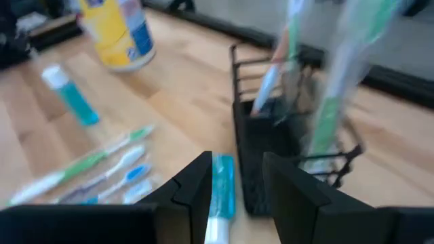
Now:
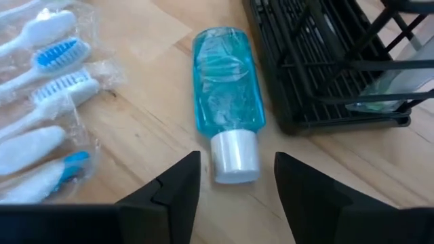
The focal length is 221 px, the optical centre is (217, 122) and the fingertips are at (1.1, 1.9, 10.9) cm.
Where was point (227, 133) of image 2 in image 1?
[212, 220]
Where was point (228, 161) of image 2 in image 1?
[210, 235]
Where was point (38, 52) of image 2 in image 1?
[127, 172]
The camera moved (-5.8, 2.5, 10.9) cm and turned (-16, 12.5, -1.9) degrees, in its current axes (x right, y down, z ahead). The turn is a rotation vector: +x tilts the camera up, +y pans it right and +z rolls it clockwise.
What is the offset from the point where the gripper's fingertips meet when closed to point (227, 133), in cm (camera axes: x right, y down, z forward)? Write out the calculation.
Same point in image 1: (212, 220)
Lens distortion: small
With the camera's turn undone = (212, 220) rotated by (16, -12.5, 1.9) degrees = (163, 153)
Parallax in x = 163 - 227 = -64 px
Pixels from centre = 163 - 217 = -54 px
Depth = (focal length · move right - pixels from centre · move ahead) / parallax = (221 · (-5.8) - (-54) · 10.9) / (-64) = (-1281.8 - (-588.6)) / (-64) = -693.2 / (-64) = 10.8 cm
Right of the camera = (x - centre x) · depth / focal length = (227 - 217) · 10.8 / 221 = 0.5 cm
Down from the camera = (y - centre y) · depth / focal length = (133 - 122) · 10.8 / 221 = 0.5 cm
Offset = (right, down, depth) - fingertips = (0.5, 0.5, 10.8) - (1.1, 1.9, 10.9) = (-0.6, -1.4, -0.1) cm
Between the fingers? maybe
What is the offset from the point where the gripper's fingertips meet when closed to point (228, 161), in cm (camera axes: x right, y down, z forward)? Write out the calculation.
Same point in image 1: (210, 235)
Lens distortion: small
With the camera's turn undone = (210, 235) rotated by (16, -12.5, 1.9) degrees = (161, 166)
Parallax in x = 161 - 228 = -67 px
Pixels from centre = 161 - 217 = -56 px
Depth = (focal length · move right - pixels from centre · move ahead) / parallax = (221 · (-5.8) - (-56) · 10.9) / (-67) = (-1281.8 - (-610.4)) / (-67) = -671.4 / (-67) = 10.0 cm
Right of the camera = (x - centre x) · depth / focal length = (228 - 217) · 10.0 / 221 = 0.5 cm
Down from the camera = (y - centre y) · depth / focal length = (161 - 122) · 10.0 / 221 = 1.8 cm
Offset = (right, down, depth) - fingertips = (0.5, 1.8, 10.0) - (1.1, 1.9, 10.9) = (-0.6, -0.1, -0.9) cm
Between the fingers? yes
